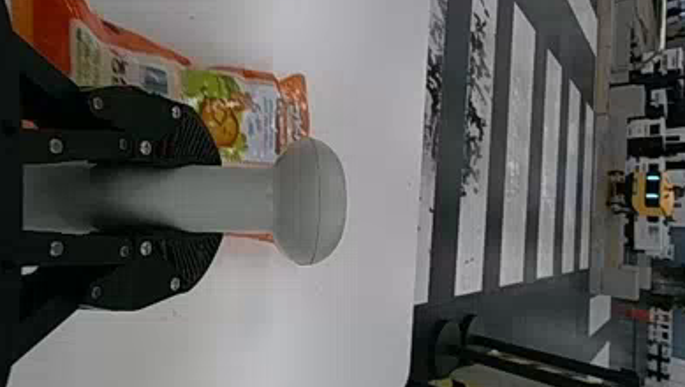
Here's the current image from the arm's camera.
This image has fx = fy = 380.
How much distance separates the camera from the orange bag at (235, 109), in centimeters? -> about 28.1 cm
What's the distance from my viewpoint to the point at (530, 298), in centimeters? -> about 343.7 cm
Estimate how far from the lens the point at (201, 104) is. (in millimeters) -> about 265 mm
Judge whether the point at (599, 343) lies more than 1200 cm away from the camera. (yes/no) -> no
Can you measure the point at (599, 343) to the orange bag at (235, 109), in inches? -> about 295.8 in
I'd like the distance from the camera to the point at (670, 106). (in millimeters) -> about 7535 mm
